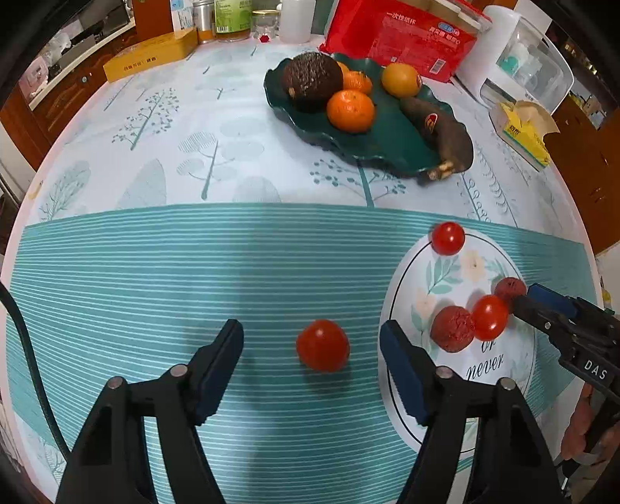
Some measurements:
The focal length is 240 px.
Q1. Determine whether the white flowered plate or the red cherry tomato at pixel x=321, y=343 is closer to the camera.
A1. The red cherry tomato

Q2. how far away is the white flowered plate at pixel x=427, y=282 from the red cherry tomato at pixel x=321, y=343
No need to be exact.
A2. 10 centimeters

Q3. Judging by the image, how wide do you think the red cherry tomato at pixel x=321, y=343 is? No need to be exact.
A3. 3 centimeters

